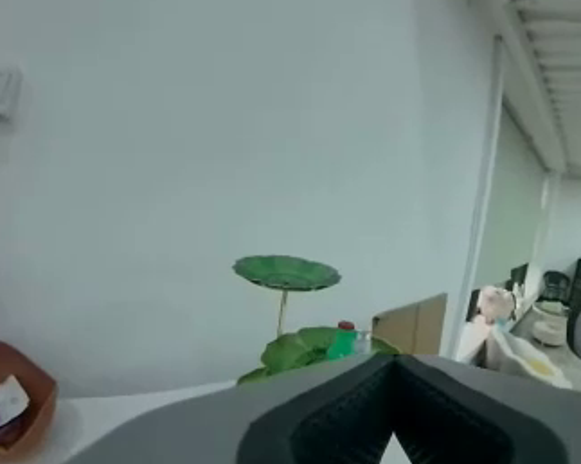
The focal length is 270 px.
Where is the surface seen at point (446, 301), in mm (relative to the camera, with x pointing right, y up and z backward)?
(836, -402, -1303)

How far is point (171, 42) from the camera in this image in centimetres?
50.6

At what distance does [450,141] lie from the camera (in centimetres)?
109.1

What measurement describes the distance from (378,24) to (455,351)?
6.384 ft

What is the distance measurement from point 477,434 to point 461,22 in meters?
1.656

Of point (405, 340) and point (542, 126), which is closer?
point (405, 340)

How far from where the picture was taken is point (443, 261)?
1235mm

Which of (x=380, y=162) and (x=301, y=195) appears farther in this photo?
(x=380, y=162)

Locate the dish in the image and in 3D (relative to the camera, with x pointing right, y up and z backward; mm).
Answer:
(292, 276), at (2, -78, -491)

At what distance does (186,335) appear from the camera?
649 millimetres

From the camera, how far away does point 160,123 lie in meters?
0.544

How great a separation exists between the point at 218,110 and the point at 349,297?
0.685 meters

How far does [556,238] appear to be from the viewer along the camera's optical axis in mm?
3457

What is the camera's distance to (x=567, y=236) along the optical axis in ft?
10.760

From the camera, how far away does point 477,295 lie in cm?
234.7

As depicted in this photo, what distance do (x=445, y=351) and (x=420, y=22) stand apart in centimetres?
184.2

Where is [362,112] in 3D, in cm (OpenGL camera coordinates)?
(20.8, 37.9, -79.1)
